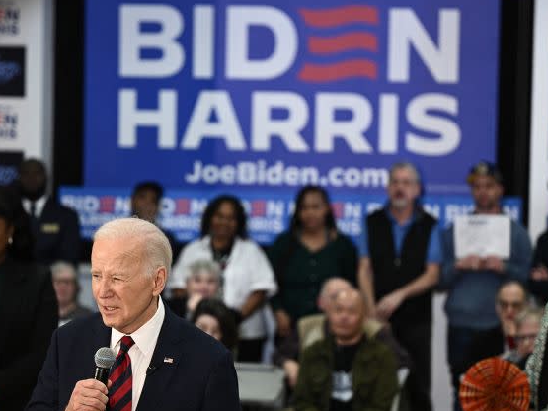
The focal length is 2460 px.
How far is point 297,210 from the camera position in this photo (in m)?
14.1

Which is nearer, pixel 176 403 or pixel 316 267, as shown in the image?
pixel 176 403

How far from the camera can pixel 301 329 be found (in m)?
12.8

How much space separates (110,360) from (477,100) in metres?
11.0

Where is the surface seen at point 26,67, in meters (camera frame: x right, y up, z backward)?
(-1.61, 0.89, -15.96)

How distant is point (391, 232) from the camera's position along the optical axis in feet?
46.7

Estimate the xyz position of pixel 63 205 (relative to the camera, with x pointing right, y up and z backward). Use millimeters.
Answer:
(-1288, -3, -15063)

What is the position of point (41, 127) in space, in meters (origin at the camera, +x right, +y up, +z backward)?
(-1.51, 0.50, -15.95)

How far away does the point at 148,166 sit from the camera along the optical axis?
16024 mm

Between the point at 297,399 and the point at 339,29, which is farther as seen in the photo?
the point at 339,29

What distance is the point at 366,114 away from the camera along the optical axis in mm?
15881

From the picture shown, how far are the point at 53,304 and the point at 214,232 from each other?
19.3ft

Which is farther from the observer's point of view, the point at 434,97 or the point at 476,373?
the point at 434,97

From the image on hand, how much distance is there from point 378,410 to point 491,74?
4.68 m

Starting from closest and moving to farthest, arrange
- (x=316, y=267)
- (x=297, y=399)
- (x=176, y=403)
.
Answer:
(x=176, y=403)
(x=297, y=399)
(x=316, y=267)

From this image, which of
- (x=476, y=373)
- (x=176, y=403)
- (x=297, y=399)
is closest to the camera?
(x=176, y=403)

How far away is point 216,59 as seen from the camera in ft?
52.3

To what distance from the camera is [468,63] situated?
1574cm

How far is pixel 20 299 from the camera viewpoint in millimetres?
7972

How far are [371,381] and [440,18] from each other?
4.66 metres

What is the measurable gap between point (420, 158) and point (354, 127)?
18.3 inches

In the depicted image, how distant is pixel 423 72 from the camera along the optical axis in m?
15.8

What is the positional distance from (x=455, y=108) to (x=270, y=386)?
4.86 meters
